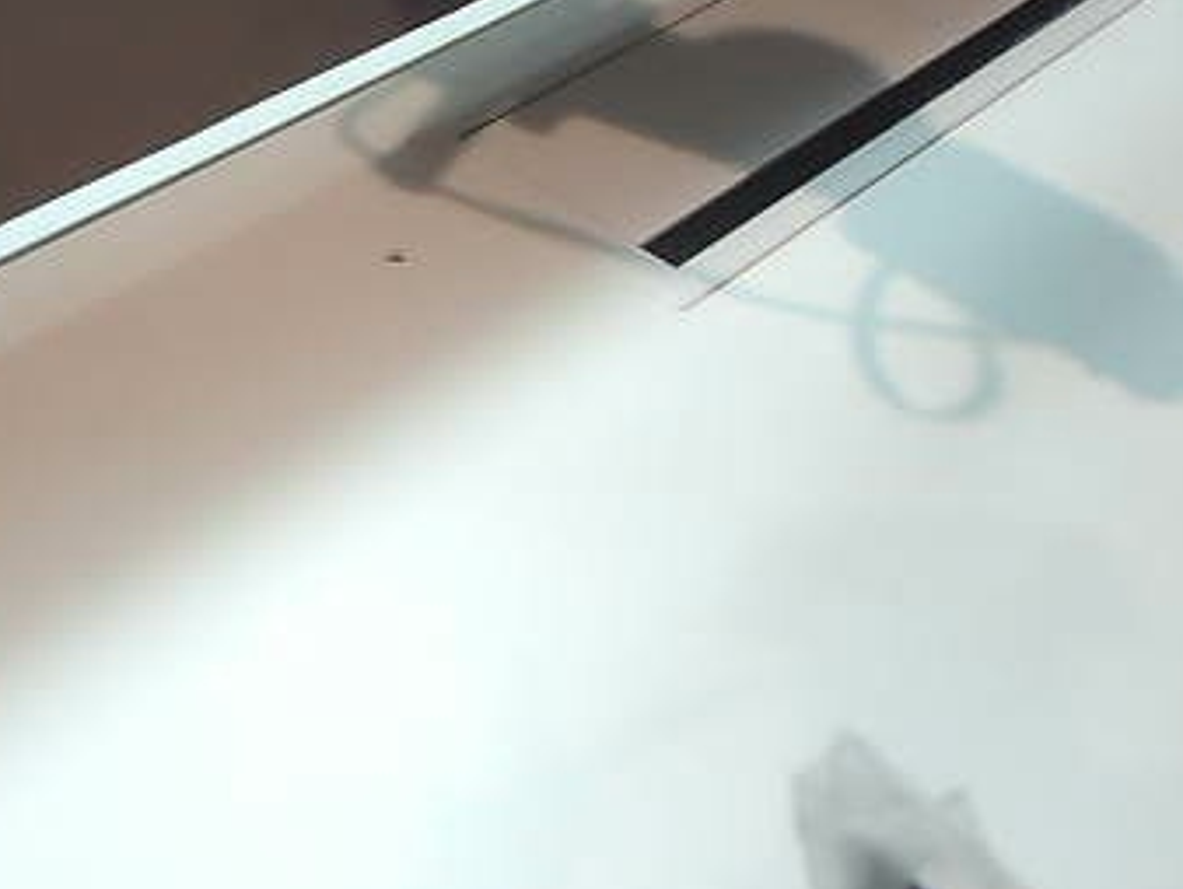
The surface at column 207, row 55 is 1.9 inches above the table.
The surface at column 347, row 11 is 1.6 inches above the table.
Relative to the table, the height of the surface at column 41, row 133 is 1.8 inches.
